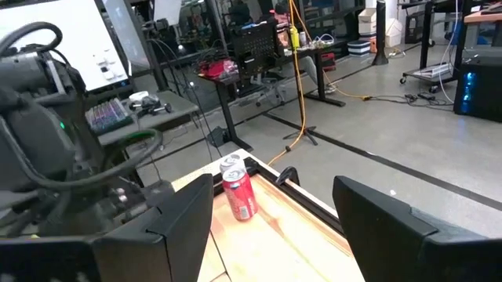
Distance of the canned beverage at (238,188) relative to the can at (302,34)? (in centimetres) No need to be exact. Spell it out.
Two hundred ninety-nine centimetres
Which is further into the scene, the canned beverage at (238,188) or the can at (302,34)?
The can
teleop here, will the canned beverage at (238,188) fit between the pads at 10 centimetres open? (Y/N)
Y
The canned beverage at (238,188) — how long is it? (in centimetres) No need to be exact. Spell it out.
Thirteen centimetres
